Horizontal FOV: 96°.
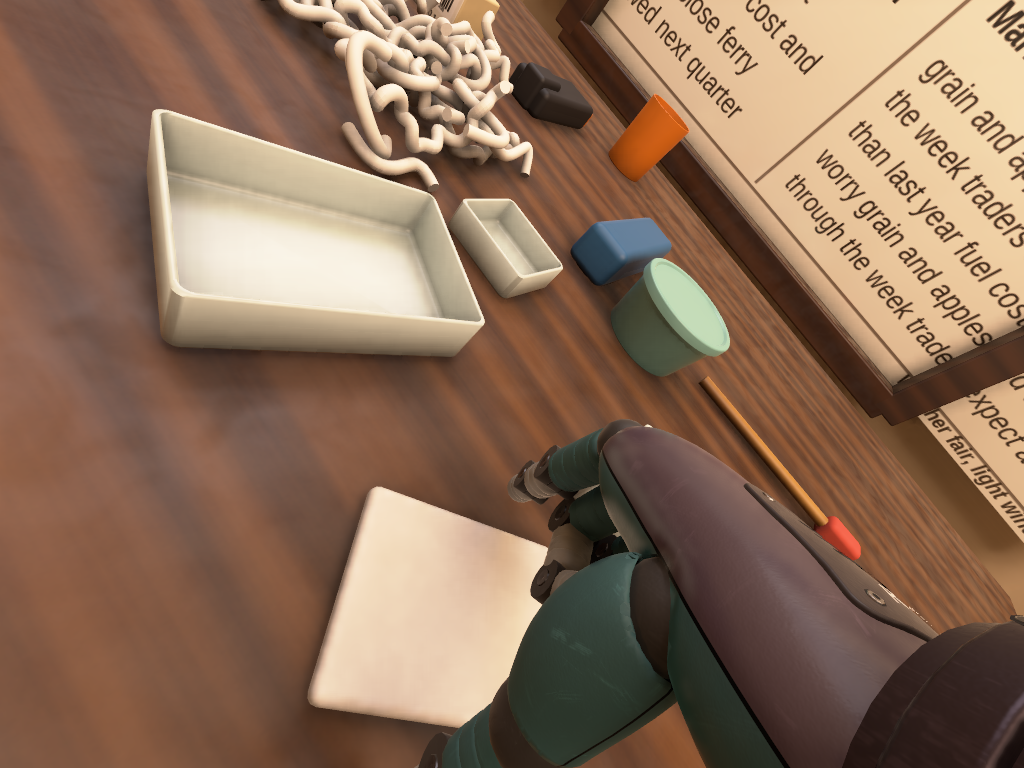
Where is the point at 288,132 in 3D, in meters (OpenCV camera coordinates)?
(-0.146, -0.164, 0.301)

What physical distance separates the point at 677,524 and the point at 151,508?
16.9 cm

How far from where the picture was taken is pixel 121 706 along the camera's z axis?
0.426 feet

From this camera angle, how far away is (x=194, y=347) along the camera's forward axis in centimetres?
19.1

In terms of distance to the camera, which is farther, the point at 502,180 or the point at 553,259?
the point at 502,180

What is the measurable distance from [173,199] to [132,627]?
18.7cm

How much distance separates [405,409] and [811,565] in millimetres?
196

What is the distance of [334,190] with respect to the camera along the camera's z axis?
269 millimetres

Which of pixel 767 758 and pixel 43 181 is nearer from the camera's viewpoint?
pixel 767 758

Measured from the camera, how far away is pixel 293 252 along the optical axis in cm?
24.7

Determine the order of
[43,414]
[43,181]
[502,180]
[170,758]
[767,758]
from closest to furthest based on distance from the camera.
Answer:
1. [767,758]
2. [170,758]
3. [43,414]
4. [43,181]
5. [502,180]

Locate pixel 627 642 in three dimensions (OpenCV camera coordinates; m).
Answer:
(0.021, 0.048, 0.085)

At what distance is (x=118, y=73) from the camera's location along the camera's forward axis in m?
0.244

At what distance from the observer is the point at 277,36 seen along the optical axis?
351 millimetres

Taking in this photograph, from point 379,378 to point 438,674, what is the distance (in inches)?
5.43

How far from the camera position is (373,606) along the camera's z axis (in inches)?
6.81

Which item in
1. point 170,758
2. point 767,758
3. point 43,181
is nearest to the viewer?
point 767,758

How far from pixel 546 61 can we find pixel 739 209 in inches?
19.46

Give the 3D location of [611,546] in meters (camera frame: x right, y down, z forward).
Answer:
(0.037, 0.061, 0.173)

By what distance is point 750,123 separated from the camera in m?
0.959

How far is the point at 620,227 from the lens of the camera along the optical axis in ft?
1.483

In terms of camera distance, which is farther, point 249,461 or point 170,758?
point 249,461

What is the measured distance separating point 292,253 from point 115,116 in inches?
4.06
